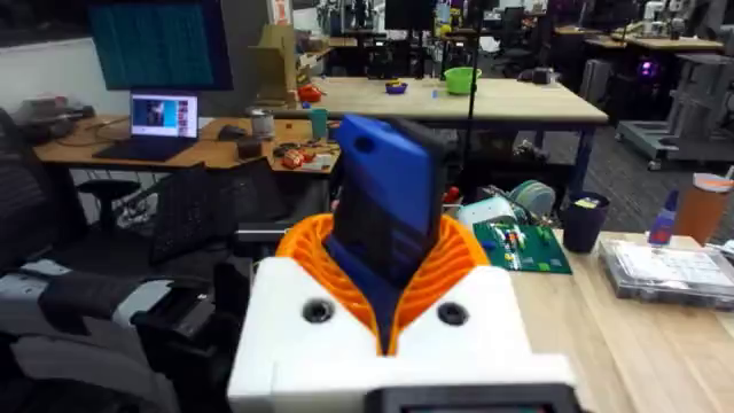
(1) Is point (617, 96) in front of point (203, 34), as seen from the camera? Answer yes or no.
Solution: no
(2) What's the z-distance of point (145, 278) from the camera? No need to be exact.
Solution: 0.4 m
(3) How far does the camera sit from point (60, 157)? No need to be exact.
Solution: 1.6 m
